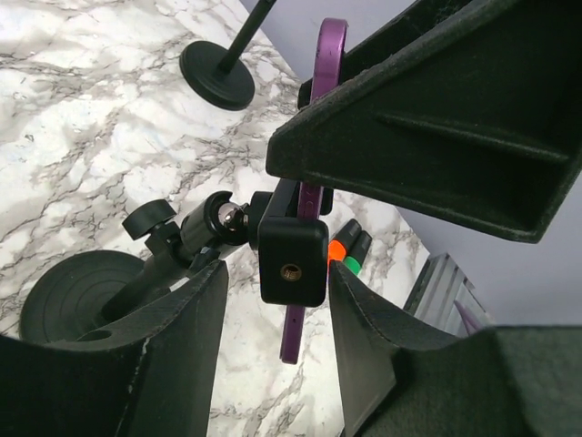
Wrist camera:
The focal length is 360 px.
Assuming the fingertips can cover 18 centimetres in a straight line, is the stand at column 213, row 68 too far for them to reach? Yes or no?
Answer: yes
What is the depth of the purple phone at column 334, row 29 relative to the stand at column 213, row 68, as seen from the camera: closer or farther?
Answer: closer
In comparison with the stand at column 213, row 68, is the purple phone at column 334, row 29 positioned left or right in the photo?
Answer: right
